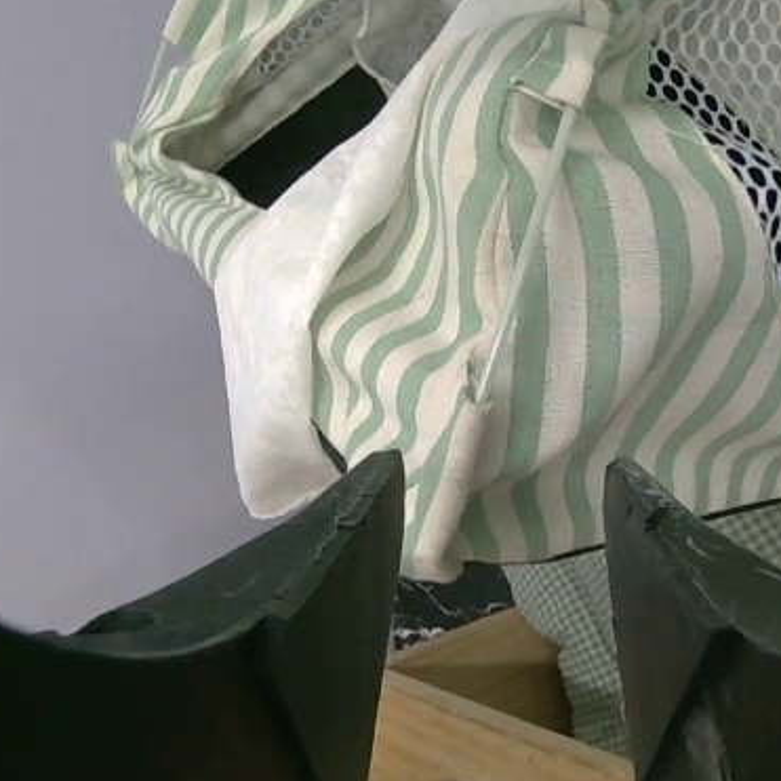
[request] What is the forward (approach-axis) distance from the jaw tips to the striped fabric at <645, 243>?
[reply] 0.07 m.
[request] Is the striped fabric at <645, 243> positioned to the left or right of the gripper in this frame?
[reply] Right.
